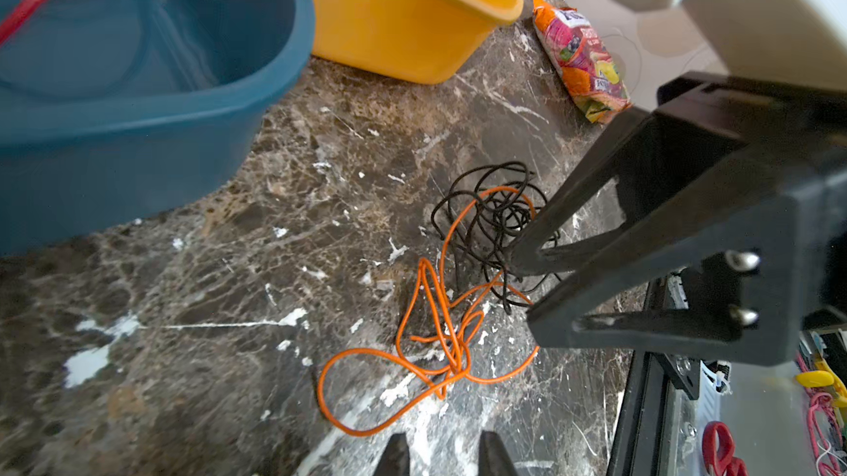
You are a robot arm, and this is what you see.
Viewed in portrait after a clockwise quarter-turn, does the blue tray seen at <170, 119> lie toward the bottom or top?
top

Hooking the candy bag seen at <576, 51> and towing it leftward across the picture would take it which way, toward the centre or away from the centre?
toward the centre

